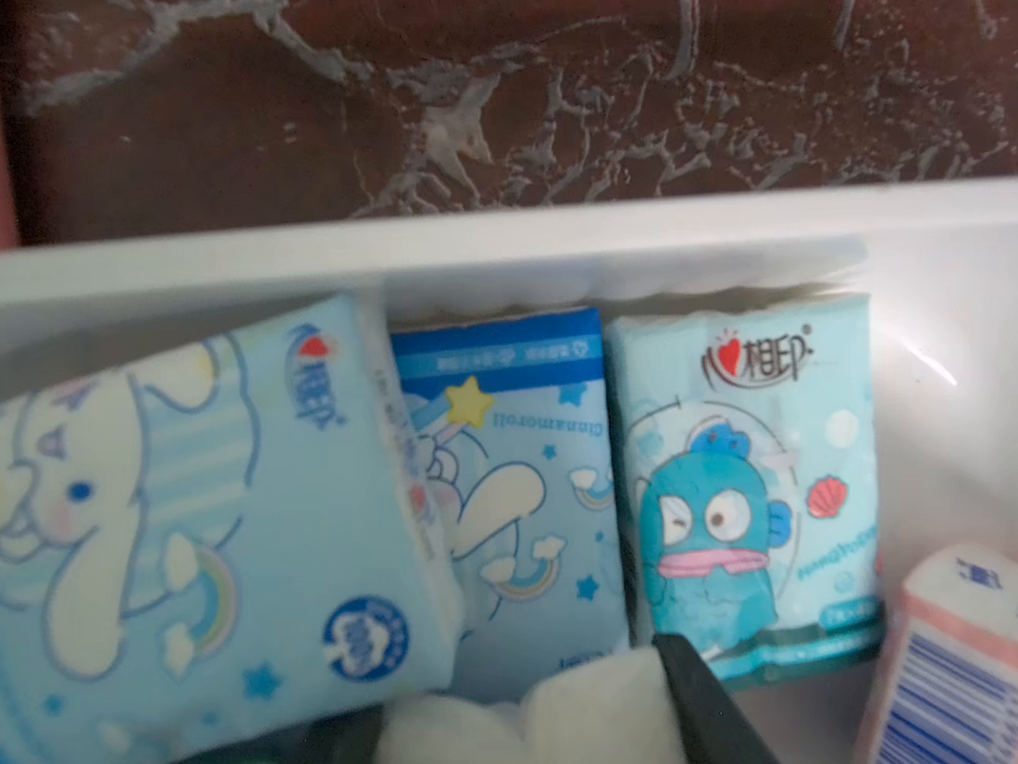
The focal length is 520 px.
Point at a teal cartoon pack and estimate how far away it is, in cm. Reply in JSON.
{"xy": [151, 552], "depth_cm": 6.9}
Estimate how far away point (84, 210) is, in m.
0.12
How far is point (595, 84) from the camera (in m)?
0.13
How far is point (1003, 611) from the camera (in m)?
0.10
